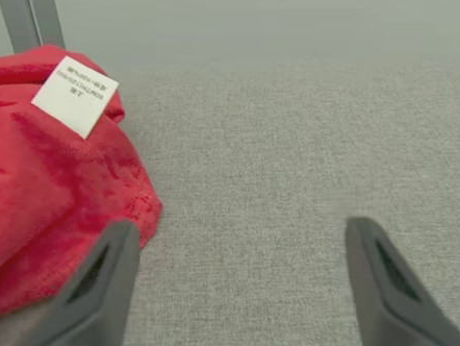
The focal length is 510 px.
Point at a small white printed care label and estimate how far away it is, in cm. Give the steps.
Position in the image: (77, 91)
Opposite edges: (48, 78), (102, 111)
Size in pixels = √((102 - 48)² + (111 - 78)²) = 63 px
Actual size ≈ 2.6 cm
Distance from the camera = focal length · actual size / size in pixels = 510 · 2.6 / 63 = 21.0 cm
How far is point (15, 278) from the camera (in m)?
0.198
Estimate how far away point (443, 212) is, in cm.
25.2
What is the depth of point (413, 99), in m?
0.354
